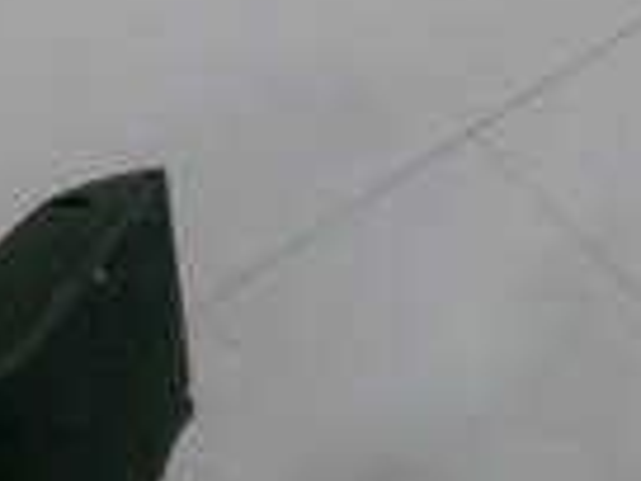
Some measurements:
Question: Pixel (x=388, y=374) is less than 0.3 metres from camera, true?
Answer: yes

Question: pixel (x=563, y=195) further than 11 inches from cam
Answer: no

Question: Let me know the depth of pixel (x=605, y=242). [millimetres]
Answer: around 164 millimetres

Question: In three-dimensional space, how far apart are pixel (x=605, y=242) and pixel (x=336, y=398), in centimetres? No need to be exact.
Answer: around 5 centimetres

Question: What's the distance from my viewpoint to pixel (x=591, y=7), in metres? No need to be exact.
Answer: around 0.19 metres

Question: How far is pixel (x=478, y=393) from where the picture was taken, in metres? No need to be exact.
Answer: around 0.15 metres

